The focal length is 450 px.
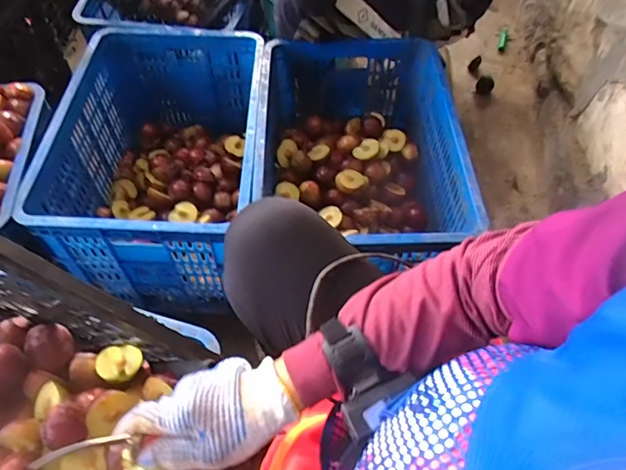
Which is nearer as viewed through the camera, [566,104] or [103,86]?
[103,86]

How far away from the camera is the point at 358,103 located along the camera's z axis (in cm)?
114.7

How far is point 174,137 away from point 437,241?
75.6 cm

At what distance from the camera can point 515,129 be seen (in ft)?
4.16

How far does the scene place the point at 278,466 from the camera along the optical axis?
46.0 centimetres

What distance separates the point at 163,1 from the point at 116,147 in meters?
0.38

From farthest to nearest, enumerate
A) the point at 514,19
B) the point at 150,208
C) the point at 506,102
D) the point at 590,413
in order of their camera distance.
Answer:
the point at 514,19
the point at 506,102
the point at 150,208
the point at 590,413

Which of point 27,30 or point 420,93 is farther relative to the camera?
point 27,30

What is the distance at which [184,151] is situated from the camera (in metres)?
1.11

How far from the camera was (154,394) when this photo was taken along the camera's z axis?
1.768 ft

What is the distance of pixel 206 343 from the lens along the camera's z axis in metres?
0.59

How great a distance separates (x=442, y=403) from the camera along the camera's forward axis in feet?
0.91

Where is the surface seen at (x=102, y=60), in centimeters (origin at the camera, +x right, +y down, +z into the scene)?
(-46.6, -38.6, 100.0)

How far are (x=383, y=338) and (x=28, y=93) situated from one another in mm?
819

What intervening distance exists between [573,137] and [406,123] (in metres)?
0.40

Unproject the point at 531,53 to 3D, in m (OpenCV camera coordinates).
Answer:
(0.664, -0.551, 1.384)

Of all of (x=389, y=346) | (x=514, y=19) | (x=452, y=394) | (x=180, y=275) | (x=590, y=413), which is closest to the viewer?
(x=590, y=413)

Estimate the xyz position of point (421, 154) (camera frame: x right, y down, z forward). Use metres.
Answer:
(0.247, -0.182, 1.025)

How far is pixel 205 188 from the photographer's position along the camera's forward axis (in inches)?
39.96

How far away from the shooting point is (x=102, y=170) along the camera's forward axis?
99.0 cm

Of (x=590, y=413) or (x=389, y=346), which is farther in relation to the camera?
(x=389, y=346)

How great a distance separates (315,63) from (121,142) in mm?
495

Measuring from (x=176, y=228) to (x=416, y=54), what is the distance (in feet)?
2.02
